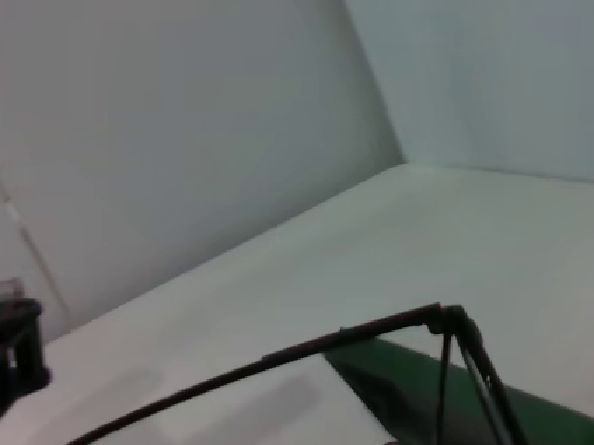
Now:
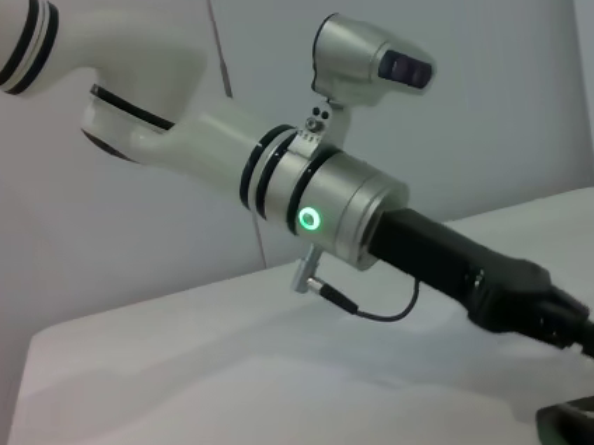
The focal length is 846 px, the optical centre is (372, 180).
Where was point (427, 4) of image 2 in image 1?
[198, 17]
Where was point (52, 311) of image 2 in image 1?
out of view
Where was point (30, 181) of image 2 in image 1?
out of view
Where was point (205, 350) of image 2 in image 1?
out of view
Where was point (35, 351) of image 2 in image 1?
out of view
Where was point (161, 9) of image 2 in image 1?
out of view
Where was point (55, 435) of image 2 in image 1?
out of view
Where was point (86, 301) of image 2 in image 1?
out of view
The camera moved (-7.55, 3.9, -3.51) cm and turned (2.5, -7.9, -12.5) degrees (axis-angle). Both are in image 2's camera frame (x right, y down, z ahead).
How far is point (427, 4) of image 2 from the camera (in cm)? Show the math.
Match in image 1: (198, 17)
Lens distortion: small
With the camera's turn undone = (198, 17) rotated by (-2.5, 7.9, 12.5) degrees = (351, 37)
Shift in x = 351 - 427 = -76 px
Pixels from centre = 351 - 372 = -21 px
Depth = (focal length * move right - pixels from centre * move ahead) / shift = (846 * (-7.55) - (-21) * (-3.51)) / (-76) = (-6387.3 - 73.71) / (-76) = -6461.01 / (-76) = 85.0 cm
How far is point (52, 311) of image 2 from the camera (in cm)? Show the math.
Match in image 1: out of view, so can't triangulate
Depth by eye ≈ 77.3 cm
